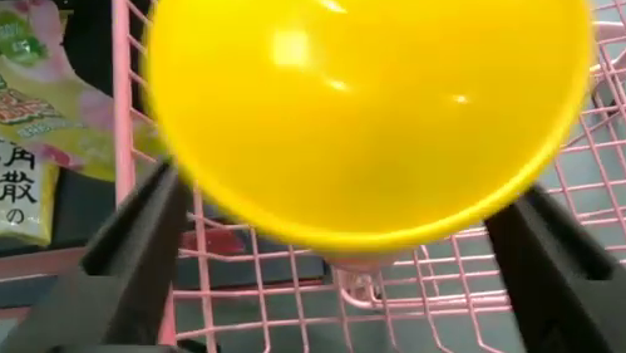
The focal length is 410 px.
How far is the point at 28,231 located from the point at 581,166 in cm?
90.7

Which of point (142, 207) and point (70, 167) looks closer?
point (142, 207)

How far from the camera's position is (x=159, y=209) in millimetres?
95

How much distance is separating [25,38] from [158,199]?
0.744ft

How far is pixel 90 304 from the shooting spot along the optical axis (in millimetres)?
73

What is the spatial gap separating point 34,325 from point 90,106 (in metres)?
0.259

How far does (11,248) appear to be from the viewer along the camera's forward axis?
43.0cm

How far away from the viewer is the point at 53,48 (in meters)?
0.248

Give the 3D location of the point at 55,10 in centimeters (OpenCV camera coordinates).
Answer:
(-15.4, -9.9, 24.2)

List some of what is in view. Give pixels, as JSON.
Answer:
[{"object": "yellow lid", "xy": [368, 82]}]

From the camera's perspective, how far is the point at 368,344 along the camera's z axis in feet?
2.580

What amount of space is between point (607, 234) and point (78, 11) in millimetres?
865

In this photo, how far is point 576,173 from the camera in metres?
0.819

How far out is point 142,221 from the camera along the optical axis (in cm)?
9.2

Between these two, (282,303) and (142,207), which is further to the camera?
(282,303)

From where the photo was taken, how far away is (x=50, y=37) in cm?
24.5

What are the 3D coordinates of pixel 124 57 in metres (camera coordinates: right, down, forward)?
(-0.089, -0.057, 0.192)
